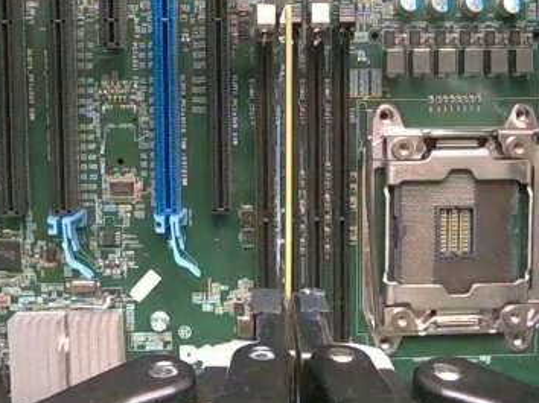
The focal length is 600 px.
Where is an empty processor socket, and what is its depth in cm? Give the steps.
Position in the image: (452, 218)
Edge pixels: (453, 128), (453, 333)
Apparent span = 333 − 128 = 205 px
Real span ≈ 8.4 cm
Distance = focal length × real span ÷ apparent span = 600 × 8.4 ÷ 205 = 24.6 cm
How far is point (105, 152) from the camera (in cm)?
24.2
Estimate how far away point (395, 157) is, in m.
0.240
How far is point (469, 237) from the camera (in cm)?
24.5
